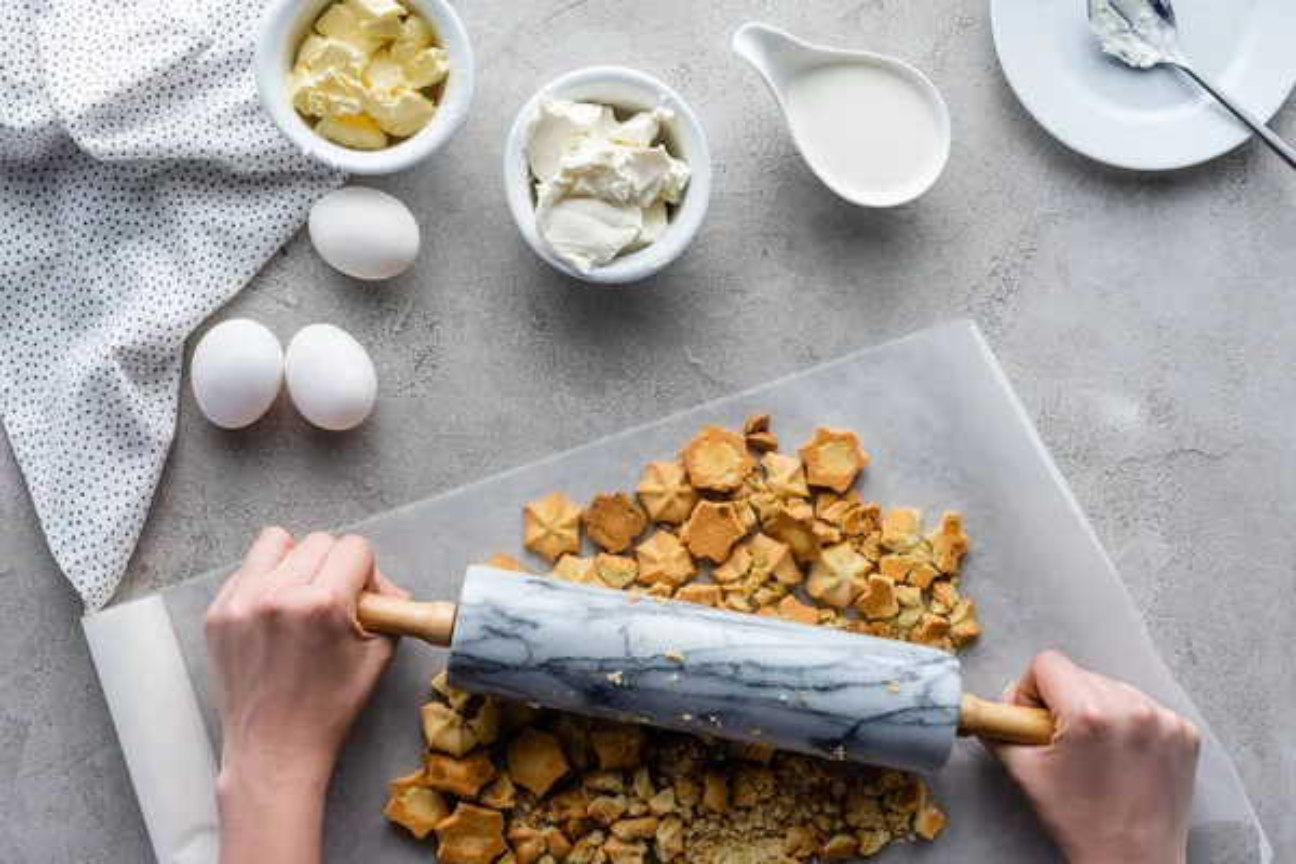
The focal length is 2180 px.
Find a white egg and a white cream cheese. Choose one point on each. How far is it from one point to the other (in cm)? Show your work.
White egg: pixel (363, 232), depth ≈ 108.4 cm
White cream cheese: pixel (599, 180), depth ≈ 106.9 cm
Difference in the image plane ≈ 12.0 cm
Depth difference = 108.4 - 106.9 = 1.5 cm
Distance = √(difference in the image plane² + depth difference²) = √(12.0² + 1.5²) = 12.1 cm
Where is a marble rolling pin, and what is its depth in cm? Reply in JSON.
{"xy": [707, 670], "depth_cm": 102.9}
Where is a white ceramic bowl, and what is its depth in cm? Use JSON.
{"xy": [672, 137], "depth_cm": 109.3}
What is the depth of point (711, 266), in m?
1.145
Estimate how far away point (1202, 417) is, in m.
1.157
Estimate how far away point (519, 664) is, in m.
1.031
